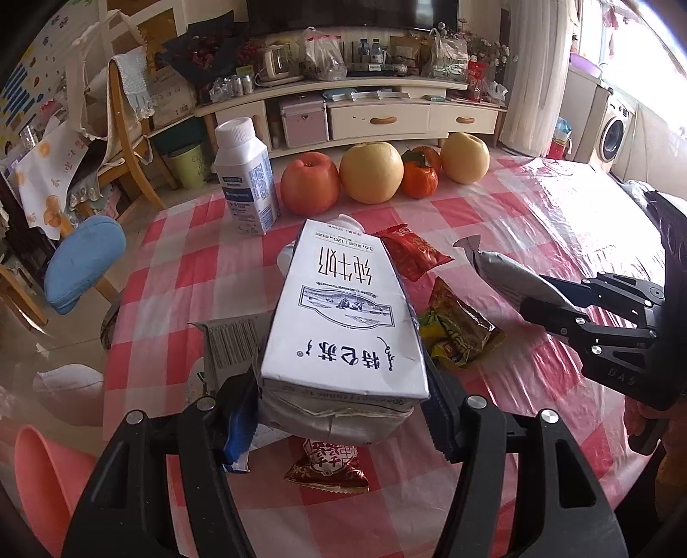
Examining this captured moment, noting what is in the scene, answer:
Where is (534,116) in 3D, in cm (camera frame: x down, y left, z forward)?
(-106.8, -121.3, 110.3)

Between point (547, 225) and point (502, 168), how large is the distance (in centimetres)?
15.9

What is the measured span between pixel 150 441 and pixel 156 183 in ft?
5.846

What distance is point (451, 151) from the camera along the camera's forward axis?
326 mm

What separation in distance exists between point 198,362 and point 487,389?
0.235 metres

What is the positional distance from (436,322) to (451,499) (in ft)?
0.447

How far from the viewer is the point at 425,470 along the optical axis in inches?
5.80

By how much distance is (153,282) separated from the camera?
0.264 meters

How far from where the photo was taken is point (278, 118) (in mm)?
1092

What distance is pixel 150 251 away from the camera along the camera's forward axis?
0.300m

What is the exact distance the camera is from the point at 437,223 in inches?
11.90

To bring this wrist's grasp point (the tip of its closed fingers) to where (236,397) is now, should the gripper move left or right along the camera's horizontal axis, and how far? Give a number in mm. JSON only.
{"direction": "left", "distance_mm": 35}

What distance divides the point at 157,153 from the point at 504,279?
1.586 metres

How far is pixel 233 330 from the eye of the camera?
0.152 m

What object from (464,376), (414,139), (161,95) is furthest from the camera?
(414,139)

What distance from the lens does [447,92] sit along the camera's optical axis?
1.169 m

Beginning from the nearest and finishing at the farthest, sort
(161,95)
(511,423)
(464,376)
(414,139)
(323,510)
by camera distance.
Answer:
(511,423)
(323,510)
(464,376)
(161,95)
(414,139)

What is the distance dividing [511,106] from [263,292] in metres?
1.874

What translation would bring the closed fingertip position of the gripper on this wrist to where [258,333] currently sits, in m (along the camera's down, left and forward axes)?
(-0.004, 0.053, 0.024)

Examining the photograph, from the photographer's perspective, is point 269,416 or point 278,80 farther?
point 278,80

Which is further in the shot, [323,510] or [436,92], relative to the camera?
[436,92]

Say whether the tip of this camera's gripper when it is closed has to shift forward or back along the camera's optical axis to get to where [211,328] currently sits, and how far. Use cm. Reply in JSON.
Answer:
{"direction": "forward", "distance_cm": 2.1}

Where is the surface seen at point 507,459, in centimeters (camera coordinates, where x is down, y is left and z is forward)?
(13.7, -12.6, 14.2)

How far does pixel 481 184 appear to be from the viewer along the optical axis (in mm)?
358

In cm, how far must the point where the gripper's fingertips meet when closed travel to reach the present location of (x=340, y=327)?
4.4

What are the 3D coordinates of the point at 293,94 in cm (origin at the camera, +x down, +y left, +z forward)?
(-94.5, 25.6, 105.2)

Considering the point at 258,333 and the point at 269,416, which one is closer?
the point at 269,416
